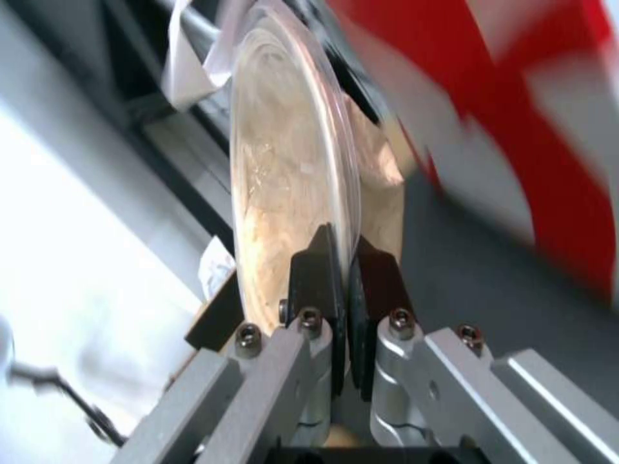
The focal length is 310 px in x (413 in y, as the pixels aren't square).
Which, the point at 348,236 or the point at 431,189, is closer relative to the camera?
the point at 348,236

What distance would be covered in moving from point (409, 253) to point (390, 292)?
5.71 inches

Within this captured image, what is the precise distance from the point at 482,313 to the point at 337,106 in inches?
4.78

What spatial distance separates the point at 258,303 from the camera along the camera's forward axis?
206 mm

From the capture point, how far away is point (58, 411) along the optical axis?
839 millimetres

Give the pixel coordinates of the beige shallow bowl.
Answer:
(284, 162)

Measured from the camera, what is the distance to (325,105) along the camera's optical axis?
12.4cm

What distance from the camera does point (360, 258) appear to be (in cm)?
11.4

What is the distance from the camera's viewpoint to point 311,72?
127mm

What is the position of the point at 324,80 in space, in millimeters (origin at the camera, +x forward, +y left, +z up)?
(127, -6, 47)

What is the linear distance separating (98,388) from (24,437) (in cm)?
25.8

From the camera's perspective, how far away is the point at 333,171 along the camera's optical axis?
11.9 cm

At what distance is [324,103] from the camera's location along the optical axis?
12.4 centimetres

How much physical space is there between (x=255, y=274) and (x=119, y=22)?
1099 mm

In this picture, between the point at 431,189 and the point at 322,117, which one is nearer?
the point at 322,117

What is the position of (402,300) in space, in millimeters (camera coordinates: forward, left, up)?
(100, -30, -16)

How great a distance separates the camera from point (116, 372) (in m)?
0.83
